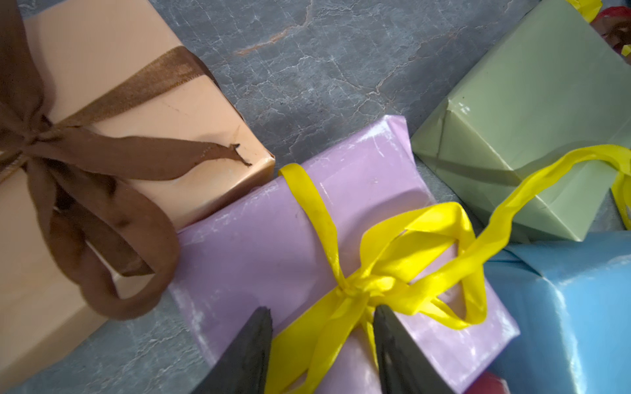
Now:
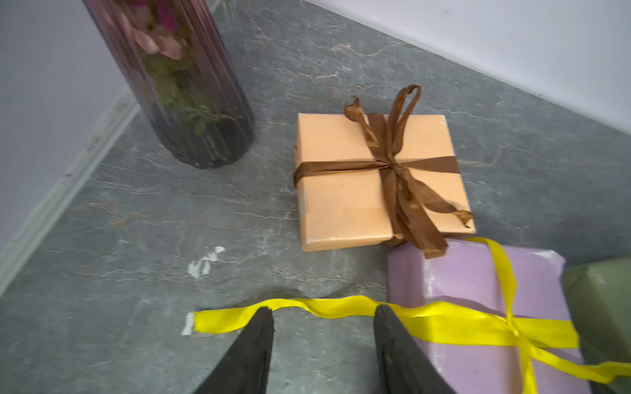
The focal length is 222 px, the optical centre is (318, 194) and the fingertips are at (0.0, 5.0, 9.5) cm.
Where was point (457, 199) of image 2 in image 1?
[217, 124]
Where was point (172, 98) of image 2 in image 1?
out of view
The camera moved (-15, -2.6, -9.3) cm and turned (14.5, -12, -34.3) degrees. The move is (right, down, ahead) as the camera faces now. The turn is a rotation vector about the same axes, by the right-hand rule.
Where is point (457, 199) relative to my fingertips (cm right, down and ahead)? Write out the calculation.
Same point in image 1: (217, 124)
Lens distortion: small
Without the rotation = (217, 124) rotated by (-14.5, 12, 34.3) degrees = (305, 155)
Parallax in x = 305 - 457 = -152 px
Pixels from centre = 305 - 318 = -13 px
Depth = (focal length * move right - pixels from centre * move ahead) / parallax = (222 * (-15) - (-13) * (-9.3)) / (-152) = (-3330 - 120.9) / (-152) = -3450.9 / (-152) = 22.7 cm
Right of the camera = (x - centre x) * depth / focal length = (457 - 318) * 22.7 / 222 = 14.2 cm
Down from the camera = (y - centre y) * depth / focal length = (199 - 194) * 22.7 / 222 = 0.5 cm
From the fingertips = (right, down, depth) - fingertips = (14.2, 0.5, 22.7) - (0.0, 5.0, 9.5) = (14.2, -4.5, 13.2) cm
Would the fingertips close on that exact spot? no
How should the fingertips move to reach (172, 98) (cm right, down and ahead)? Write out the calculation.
Same point in image 1: out of view, so can't triangulate
Depth by eye: about 18.3 cm
Right of the camera: about -12.1 cm
Down from the camera: about -7.4 cm
From the fingertips = (right, down, depth) - fingertips = (-12.1, -7.4, 18.3) - (0.0, 5.0, 9.5) = (-12.1, -12.4, 8.8) cm
Would the fingertips close on that exact spot? no
